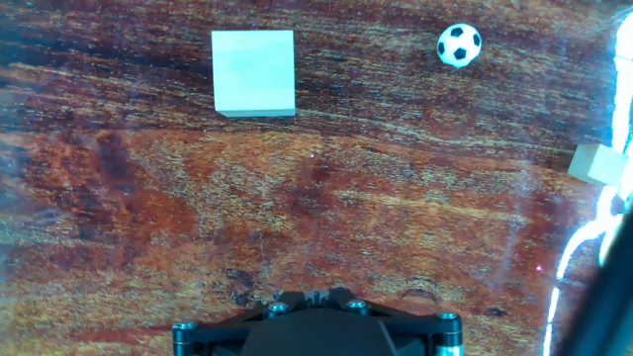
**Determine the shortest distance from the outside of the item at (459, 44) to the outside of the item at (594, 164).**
13.0 cm

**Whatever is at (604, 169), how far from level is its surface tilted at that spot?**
4 deg

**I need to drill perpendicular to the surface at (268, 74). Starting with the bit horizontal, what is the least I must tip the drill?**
89 deg

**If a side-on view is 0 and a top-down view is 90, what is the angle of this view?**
86 deg

